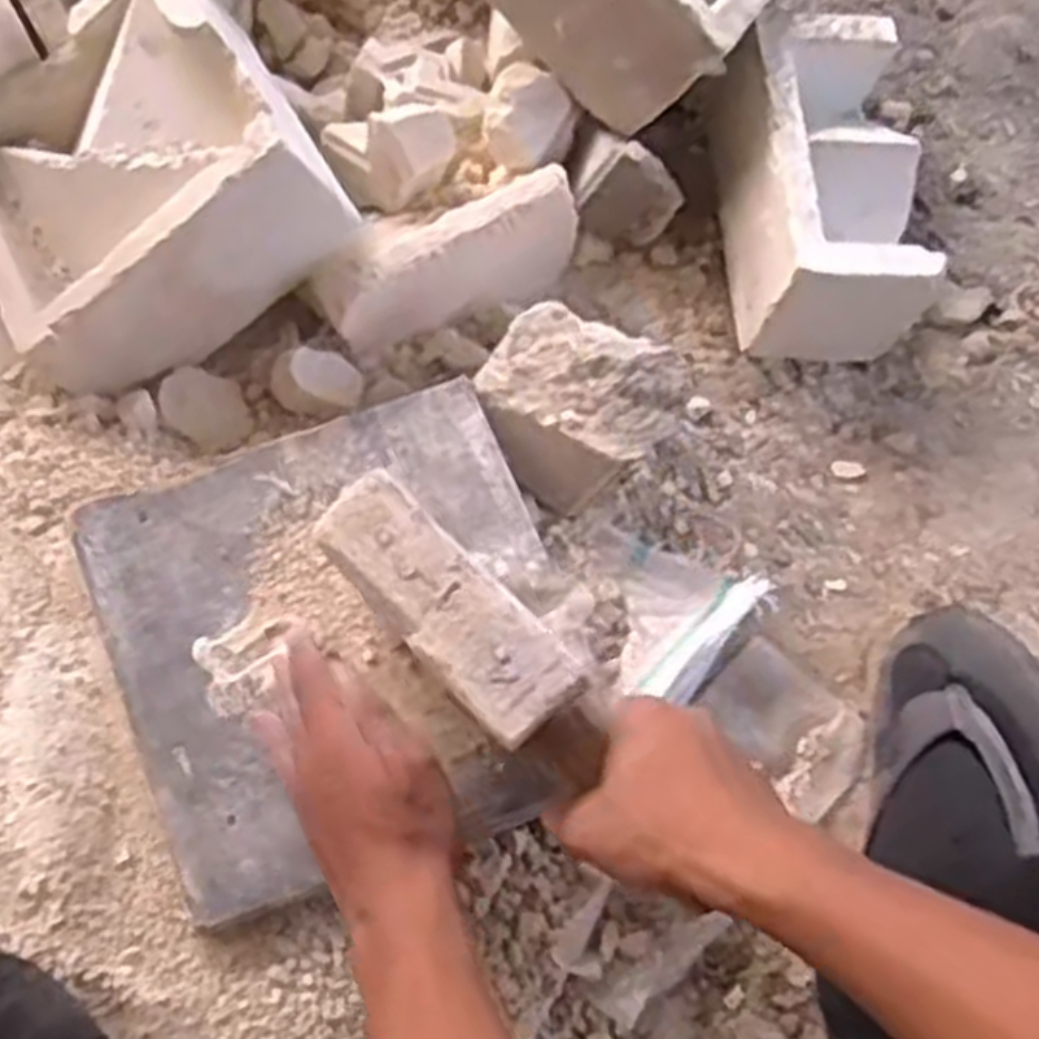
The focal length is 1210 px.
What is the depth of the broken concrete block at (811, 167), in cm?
79.6
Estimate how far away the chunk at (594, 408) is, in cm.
72.1
